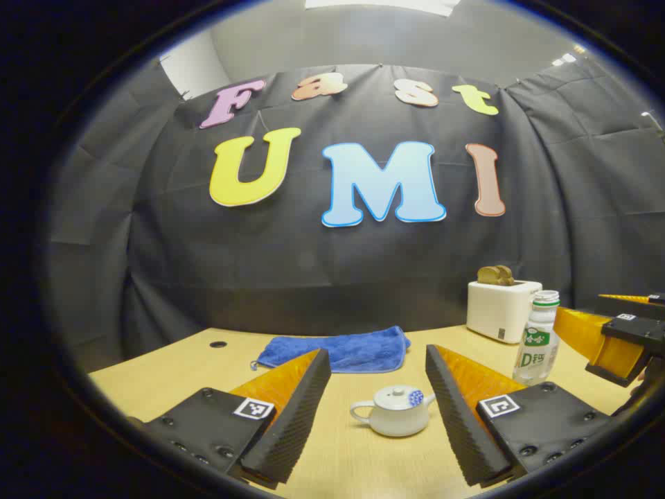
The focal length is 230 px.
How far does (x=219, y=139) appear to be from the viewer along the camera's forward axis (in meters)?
0.733

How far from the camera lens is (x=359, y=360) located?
0.452m

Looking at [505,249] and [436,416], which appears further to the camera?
[505,249]

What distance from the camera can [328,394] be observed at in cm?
34.0

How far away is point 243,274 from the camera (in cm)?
69.5

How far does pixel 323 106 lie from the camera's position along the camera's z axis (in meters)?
0.745

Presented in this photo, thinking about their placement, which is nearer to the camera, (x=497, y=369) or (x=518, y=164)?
(x=497, y=369)

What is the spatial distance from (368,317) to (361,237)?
28.8cm

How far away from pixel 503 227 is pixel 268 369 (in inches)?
35.94

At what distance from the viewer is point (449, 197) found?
2.186 ft

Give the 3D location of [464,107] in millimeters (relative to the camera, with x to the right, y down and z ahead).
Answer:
(557, -771, 696)

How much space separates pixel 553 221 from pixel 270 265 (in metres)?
1.117

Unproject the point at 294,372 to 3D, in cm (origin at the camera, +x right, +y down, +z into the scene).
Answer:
(-2.6, 7.9, 11.0)

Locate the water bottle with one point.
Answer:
(537, 339)

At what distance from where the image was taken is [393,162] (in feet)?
2.251

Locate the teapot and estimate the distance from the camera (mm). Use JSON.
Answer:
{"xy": [395, 410], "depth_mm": 190}

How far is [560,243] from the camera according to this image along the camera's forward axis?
566mm

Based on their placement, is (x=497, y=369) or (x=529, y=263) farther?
(x=529, y=263)

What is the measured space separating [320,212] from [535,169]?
0.926 m
